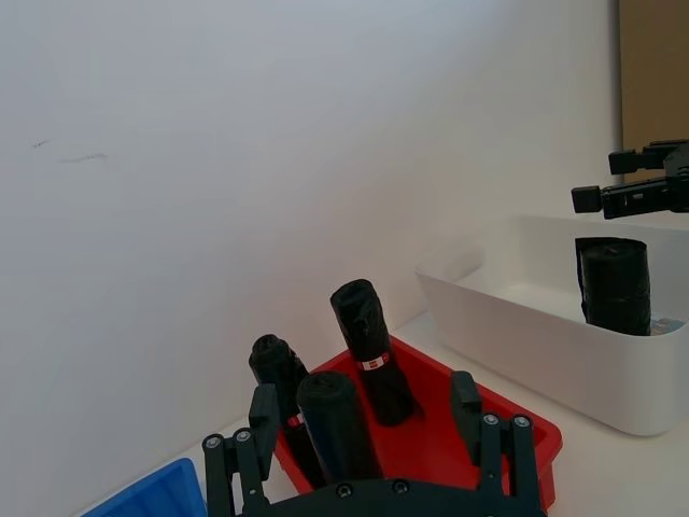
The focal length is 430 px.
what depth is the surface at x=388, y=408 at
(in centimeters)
44.0 cm.
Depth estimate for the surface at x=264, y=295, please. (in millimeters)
529 mm.
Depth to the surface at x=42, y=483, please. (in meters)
0.445 m.
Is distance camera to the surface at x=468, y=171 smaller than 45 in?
Yes.
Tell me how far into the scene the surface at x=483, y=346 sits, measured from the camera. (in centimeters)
47.6 cm.
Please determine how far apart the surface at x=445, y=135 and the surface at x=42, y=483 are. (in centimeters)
64.7 cm.
